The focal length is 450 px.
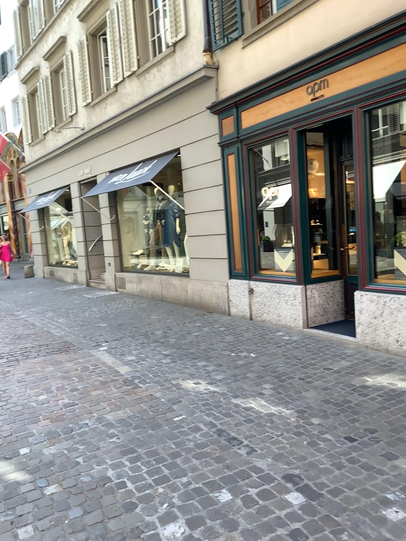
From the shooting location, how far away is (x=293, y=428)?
3395mm

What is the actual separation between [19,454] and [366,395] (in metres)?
2.84

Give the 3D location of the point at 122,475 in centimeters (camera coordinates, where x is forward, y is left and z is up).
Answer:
(285, 51, -130)

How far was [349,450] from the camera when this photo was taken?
306 cm

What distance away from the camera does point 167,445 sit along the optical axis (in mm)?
3207

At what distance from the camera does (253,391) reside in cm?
419

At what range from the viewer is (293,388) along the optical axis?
165 inches

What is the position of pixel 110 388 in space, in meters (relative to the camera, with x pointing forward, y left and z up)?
(4.44, 0.92, -1.18)

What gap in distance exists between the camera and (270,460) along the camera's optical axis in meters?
2.95

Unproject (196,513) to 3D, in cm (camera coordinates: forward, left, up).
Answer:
(246, 4, -133)

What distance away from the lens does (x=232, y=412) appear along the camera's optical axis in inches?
148

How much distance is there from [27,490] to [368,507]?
2006mm

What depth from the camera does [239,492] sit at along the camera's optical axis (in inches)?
103

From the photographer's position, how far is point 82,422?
3.67 m
